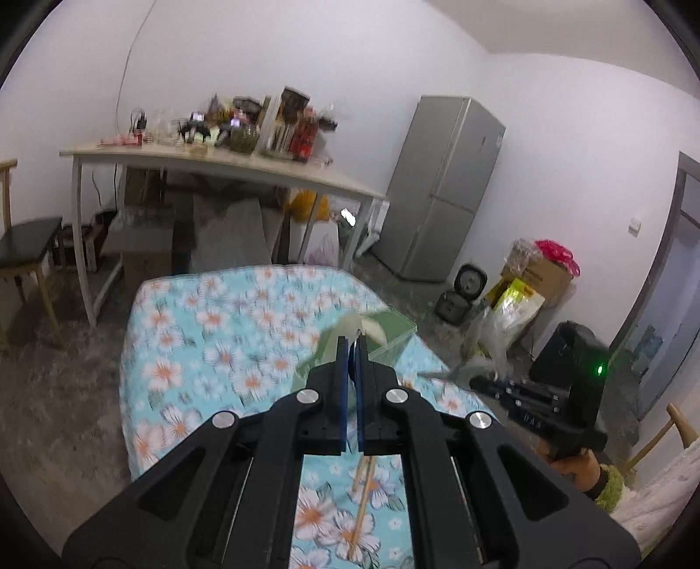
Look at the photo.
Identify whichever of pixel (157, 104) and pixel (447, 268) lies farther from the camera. pixel (447, 268)
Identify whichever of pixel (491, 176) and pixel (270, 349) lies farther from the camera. pixel (491, 176)
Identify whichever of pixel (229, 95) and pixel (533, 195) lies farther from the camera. pixel (533, 195)
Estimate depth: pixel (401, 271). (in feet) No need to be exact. 7
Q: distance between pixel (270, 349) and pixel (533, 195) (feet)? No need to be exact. 8
